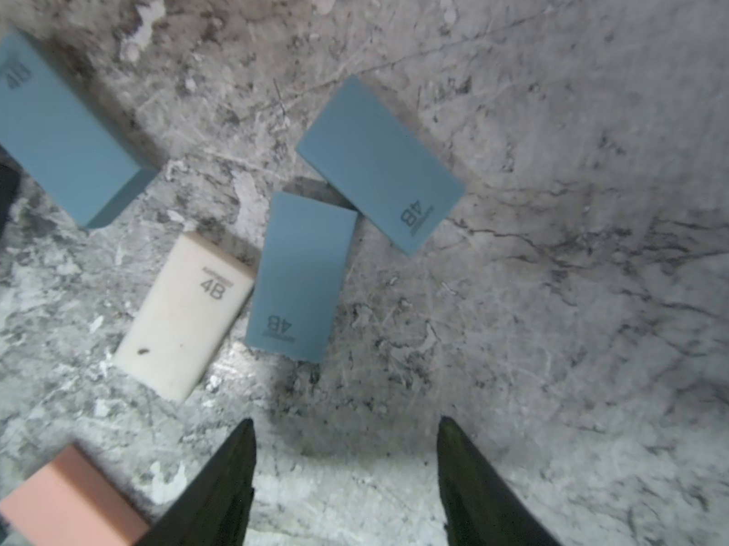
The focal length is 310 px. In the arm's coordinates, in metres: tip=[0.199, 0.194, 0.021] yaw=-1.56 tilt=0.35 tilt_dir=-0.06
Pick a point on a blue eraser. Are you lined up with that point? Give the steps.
Blue eraser: at (23, 93)
Spot straight below the gripper: (348, 416)
Gap right in the image ≈ -0.088 m
Gap up in the image ≈ 0.094 m
Image right, in the arm's axes = (cos(yaw), sin(yaw)) = (cos(-1.56), sin(-1.56)) = (0.011, -1.000)
Image up, in the arm's axes = (-sin(yaw), cos(yaw)) = (1.000, 0.011)
Move = gap right × image right + gap up × image up = -0.088 × (0.011, -1.000) + 0.094 × (1.000, 0.011) = (0.093, 0.089) m
Target = tip + move = (0.199, 0.194) + (0.093, 0.089) = (0.292, 0.283) m
Distance to move = √(0.093² + 0.089²) = 0.129 m
Lined up (within 0.02 m)? 0.129 ≥ 0.02, so no
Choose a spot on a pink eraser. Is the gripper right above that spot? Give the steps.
Pink eraser: at (65, 508)
Spot straight below the gripper: (348, 416)
Gap right in the image ≈ -0.091 m
Gap up in the image ≈ -0.025 m
Image right, in the arm's axes = (cos(yaw), sin(yaw)) = (cos(-1.56), sin(-1.56)) = (0.011, -1.000)
Image up, in the arm's axes = (-sin(yaw), cos(yaw)) = (1.000, 0.011)
Move = gap right × image right + gap up × image up = -0.091 × (0.011, -1.000) + (-0.025) × (1.000, 0.011) = (-0.026, 0.091) m
Target = tip + move = (0.199, 0.194) + (-0.026, 0.091) = (0.173, 0.285) m
Distance to move = √((-0.026)² + 0.091²) = 0.095 m
Lined up (within 0.02 m)? 0.095 ≥ 0.02, so no
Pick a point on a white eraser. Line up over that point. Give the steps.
White eraser: at (202, 287)
Spot straight below the gripper: (348, 416)
Gap right in the image ≈ -0.044 m
Gap up in the image ≈ 0.044 m
Image right, in the arm's axes = (cos(yaw), sin(yaw)) = (cos(-1.56), sin(-1.56)) = (0.011, -1.000)
Image up, in the arm's axes = (-sin(yaw), cos(yaw)) = (1.000, 0.011)
Move = gap right × image right + gap up × image up = -0.044 × (0.011, -1.000) + 0.044 × (1.000, 0.011) = (0.044, 0.044) m
Target = tip + move = (0.199, 0.194) + (0.044, 0.044) = (0.243, 0.238) m
Distance to move = √(0.044² + 0.044²) = 0.062 m
Lined up before moving (within 0.02 m)? 0.062 ≥ 0.02, so no
